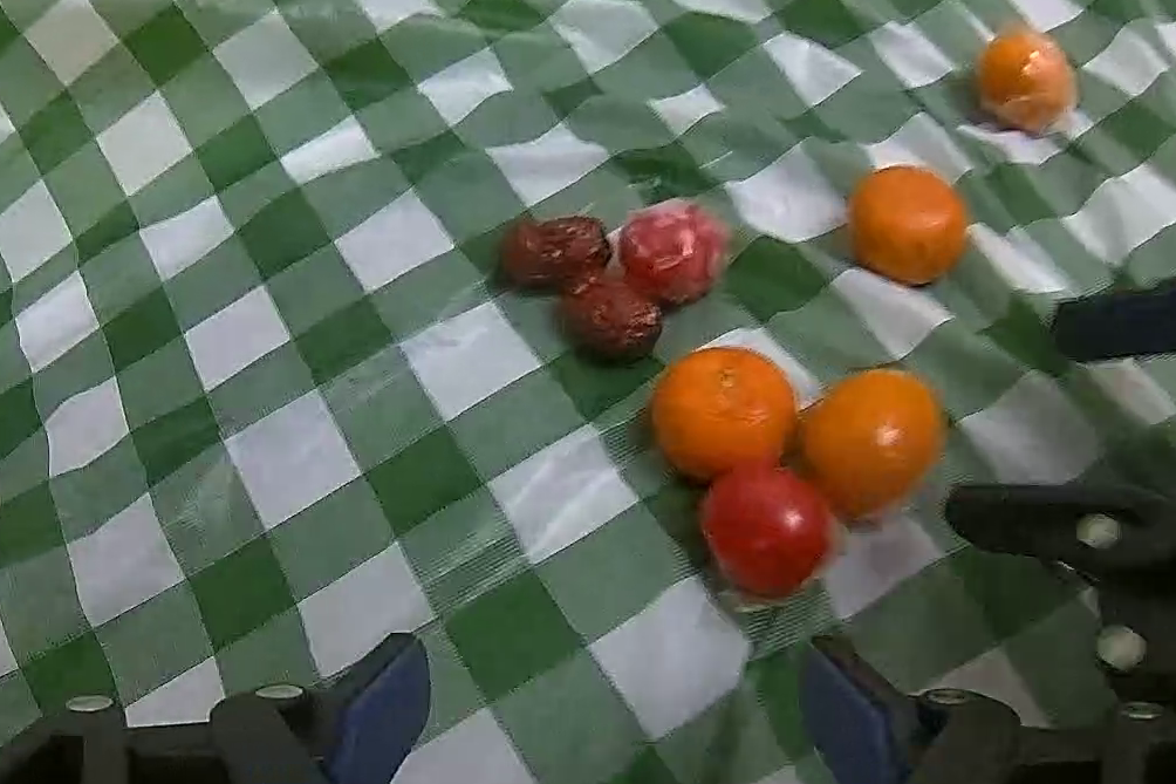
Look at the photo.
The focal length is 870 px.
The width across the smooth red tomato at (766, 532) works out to 3.1 cm.
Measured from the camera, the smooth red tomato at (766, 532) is 19.9 cm away.
